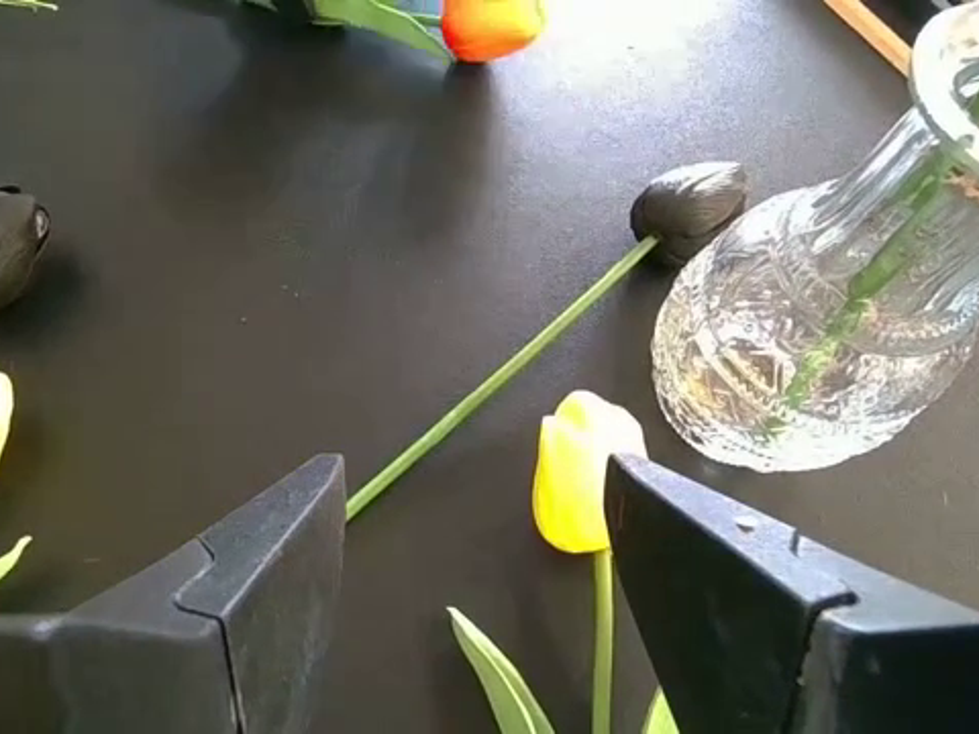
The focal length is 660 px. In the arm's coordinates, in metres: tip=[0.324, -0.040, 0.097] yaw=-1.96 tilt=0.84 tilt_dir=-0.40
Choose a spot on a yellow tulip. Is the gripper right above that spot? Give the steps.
Yellow tulip: pixel (580, 474)
Going straight down, the gripper lands at: (452, 586)
Offset right in the picture: about 0.037 m
Offset up in the picture: about 0.027 m
Picture right, in the arm's axes = (cos(yaw), sin(yaw)) = (cos(-1.96), sin(-1.96)) = (-0.379, -0.925)
Picture up, in the arm's axes = (-sin(yaw), cos(yaw)) = (0.925, -0.379)
Move = offset right * picture right + offset up * picture up = 0.037 * (-0.379, -0.925) + 0.027 * (0.925, -0.379) = (0.011, -0.044) m
New position = tip + move = (0.324, -0.040) + (0.011, -0.044) = (0.335, -0.084) m
Length of the move = sqrt(0.011^2 + (-0.044)^2) = 0.045 m
Lined up (within 0.02 m)? 0.045 >= 0.02, so no
